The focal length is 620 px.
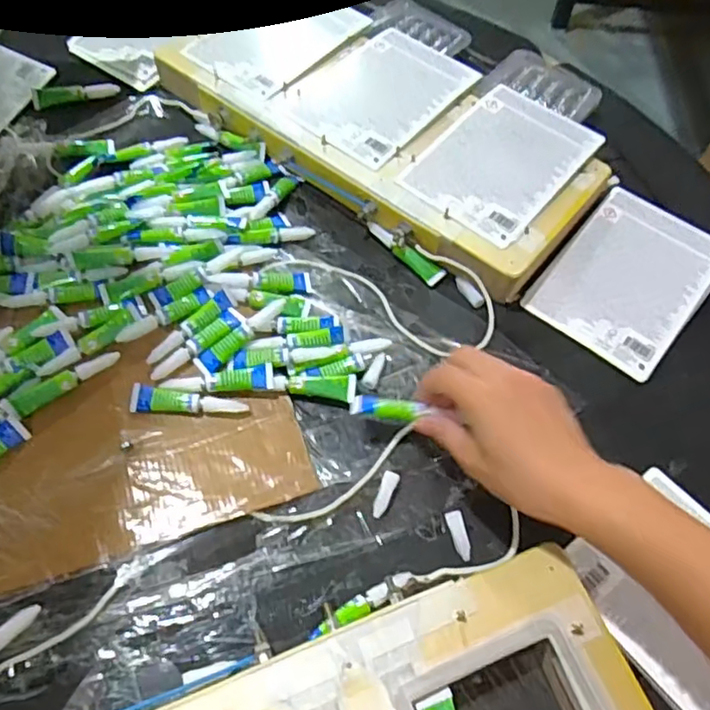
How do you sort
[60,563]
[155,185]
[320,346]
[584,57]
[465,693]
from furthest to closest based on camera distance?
1. [584,57]
2. [155,185]
3. [320,346]
4. [60,563]
5. [465,693]

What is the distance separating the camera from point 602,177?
0.549m

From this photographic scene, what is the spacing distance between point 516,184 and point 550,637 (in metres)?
0.356

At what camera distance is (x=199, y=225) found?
0.514m

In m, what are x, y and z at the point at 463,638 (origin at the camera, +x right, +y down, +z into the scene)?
(0.062, 0.162, 0.353)

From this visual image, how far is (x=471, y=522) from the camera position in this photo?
428 mm

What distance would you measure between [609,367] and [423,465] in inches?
6.92

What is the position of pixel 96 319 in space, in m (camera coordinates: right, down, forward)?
(-0.197, -0.027, 0.470)

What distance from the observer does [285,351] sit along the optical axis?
467 mm

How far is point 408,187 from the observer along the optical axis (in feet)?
1.742

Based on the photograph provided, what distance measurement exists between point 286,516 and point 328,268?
21.3cm

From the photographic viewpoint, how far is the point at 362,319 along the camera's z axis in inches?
19.83

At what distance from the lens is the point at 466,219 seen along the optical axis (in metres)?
0.514

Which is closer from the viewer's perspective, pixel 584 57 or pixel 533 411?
pixel 533 411

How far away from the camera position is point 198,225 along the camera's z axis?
51.4 centimetres

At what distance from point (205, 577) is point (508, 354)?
0.909 ft

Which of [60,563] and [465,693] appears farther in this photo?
[60,563]

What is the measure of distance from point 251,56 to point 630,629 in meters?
0.584

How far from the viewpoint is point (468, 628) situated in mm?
356

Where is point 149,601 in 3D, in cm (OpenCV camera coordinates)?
(-12.9, 15.5, 39.0)

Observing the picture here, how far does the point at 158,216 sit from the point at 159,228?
12 millimetres

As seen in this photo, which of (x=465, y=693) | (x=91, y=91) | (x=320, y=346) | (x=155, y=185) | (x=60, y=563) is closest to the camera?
(x=465, y=693)

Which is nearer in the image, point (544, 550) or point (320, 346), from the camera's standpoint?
point (544, 550)
